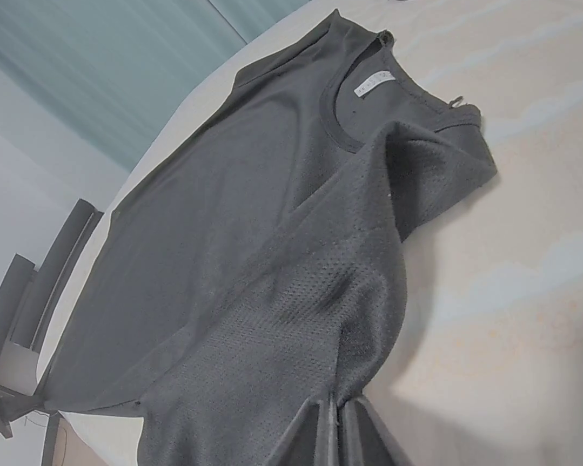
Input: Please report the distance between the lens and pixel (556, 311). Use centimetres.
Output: 6.1
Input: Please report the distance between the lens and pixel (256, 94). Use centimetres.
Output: 38.7
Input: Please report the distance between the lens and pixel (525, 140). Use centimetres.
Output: 9.8
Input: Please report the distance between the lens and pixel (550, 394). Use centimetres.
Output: 5.1
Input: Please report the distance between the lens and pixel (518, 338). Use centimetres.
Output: 6.6
